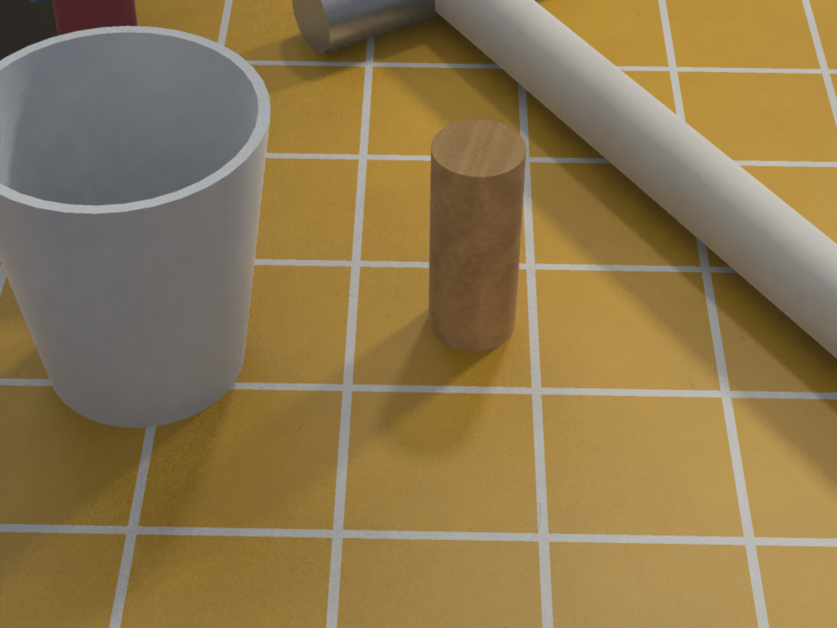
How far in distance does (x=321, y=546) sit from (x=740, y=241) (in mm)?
155

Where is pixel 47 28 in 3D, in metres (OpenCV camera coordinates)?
(-0.124, -0.095, 0.567)

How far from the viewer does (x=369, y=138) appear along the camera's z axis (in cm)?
56.0

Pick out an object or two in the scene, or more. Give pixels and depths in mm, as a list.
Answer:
- cup (141, 268): 414 mm

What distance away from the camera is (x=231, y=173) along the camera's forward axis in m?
0.409

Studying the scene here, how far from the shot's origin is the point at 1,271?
0.510 meters

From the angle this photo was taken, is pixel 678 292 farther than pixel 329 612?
Yes

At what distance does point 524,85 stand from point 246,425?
170 mm

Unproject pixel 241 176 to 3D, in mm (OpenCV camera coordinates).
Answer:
(-43, -34, 414)

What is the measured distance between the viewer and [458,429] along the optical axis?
463mm

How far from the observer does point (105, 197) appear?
1.570 ft

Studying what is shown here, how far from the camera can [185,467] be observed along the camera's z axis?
17.81 inches

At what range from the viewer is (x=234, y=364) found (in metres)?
0.469

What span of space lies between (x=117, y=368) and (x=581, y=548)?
129mm

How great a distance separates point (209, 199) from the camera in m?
0.408

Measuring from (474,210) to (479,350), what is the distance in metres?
0.052

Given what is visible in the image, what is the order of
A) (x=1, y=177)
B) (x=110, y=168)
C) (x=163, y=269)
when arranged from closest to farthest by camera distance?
(x=163, y=269)
(x=1, y=177)
(x=110, y=168)

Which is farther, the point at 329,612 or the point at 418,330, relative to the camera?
the point at 418,330
